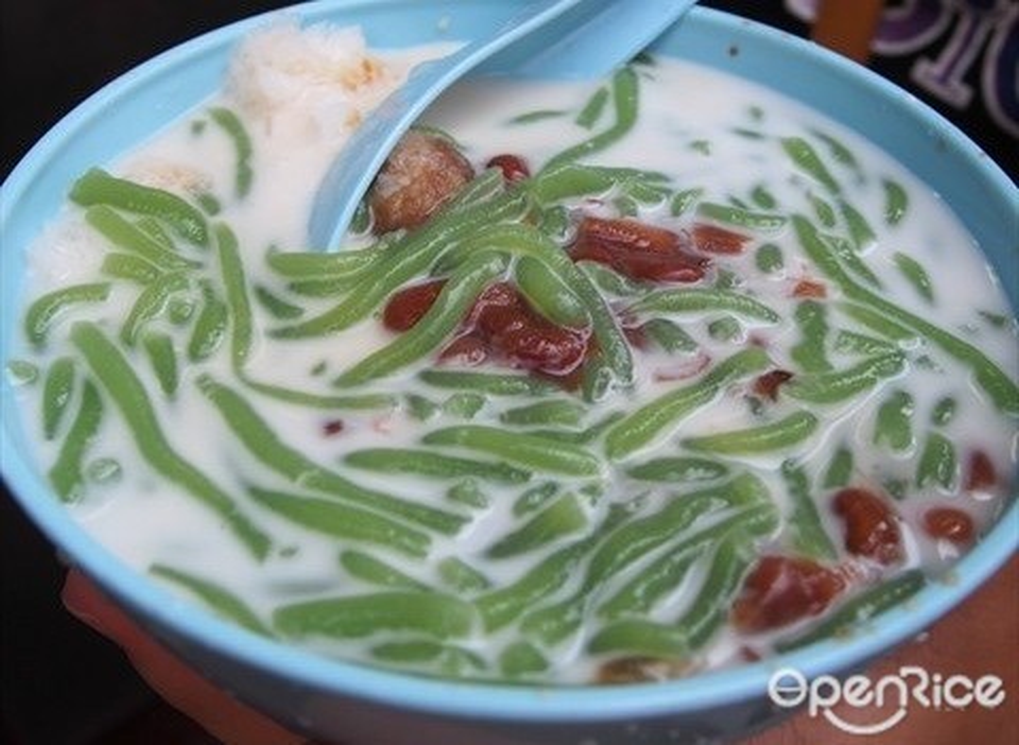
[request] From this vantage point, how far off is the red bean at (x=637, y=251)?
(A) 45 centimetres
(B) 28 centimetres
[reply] B
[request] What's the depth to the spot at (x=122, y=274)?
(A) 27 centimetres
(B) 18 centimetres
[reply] A
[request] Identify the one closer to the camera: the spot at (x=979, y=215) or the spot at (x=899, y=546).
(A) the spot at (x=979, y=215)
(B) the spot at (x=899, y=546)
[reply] B
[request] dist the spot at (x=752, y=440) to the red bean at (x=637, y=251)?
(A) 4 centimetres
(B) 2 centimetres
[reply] A
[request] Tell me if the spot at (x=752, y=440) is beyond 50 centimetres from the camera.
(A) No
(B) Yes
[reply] A
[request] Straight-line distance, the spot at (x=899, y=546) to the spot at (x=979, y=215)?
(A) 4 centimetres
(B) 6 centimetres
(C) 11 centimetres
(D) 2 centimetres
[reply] B
